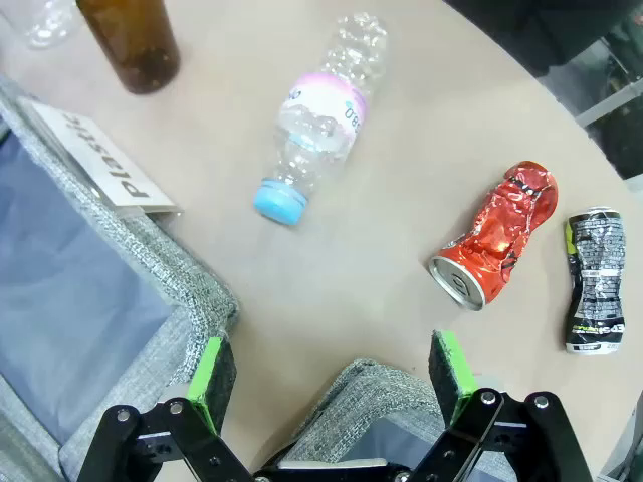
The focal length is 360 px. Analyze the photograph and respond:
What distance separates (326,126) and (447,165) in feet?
0.390

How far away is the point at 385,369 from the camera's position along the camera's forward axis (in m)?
0.245

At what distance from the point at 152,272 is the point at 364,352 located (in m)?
0.162

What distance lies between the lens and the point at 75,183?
0.146 metres

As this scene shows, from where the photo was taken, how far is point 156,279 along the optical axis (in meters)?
0.147

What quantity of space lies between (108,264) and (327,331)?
0.538ft

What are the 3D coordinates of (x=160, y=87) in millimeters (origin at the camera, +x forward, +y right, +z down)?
(253, -130, -128)

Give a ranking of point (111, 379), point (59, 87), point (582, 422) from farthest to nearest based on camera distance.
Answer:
point (582, 422) → point (59, 87) → point (111, 379)

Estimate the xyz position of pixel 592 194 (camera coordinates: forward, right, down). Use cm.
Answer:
(30.7, 28.5, -5.7)

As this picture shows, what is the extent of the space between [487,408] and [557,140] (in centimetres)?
33.1

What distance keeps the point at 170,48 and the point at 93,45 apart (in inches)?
4.04

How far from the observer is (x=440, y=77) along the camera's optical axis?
11.52 inches

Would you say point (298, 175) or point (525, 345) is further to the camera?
point (525, 345)

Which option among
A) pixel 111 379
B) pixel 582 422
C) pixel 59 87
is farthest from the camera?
pixel 582 422

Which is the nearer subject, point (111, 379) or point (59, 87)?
point (111, 379)

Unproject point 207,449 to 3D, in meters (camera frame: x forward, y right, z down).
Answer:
(0.075, -0.028, 0.048)

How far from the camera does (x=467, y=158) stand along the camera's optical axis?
28.6cm

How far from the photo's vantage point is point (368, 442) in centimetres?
23.6

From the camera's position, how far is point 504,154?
0.960 ft

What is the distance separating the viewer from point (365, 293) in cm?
25.8

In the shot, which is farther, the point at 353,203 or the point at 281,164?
the point at 353,203

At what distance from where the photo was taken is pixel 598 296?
25.0 centimetres

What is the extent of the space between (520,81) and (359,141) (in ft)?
0.658
